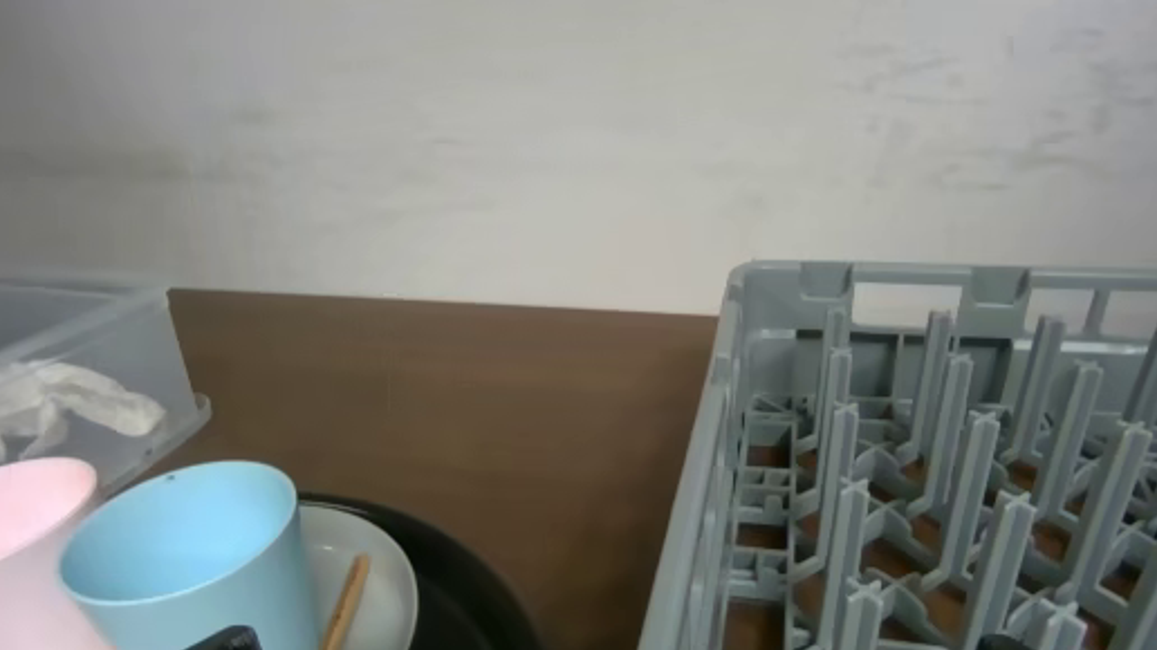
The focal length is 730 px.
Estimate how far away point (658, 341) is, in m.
0.59
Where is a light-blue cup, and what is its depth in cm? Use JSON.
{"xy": [182, 561], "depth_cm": 27.9}
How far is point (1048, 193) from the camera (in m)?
0.52
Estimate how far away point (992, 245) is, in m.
0.54
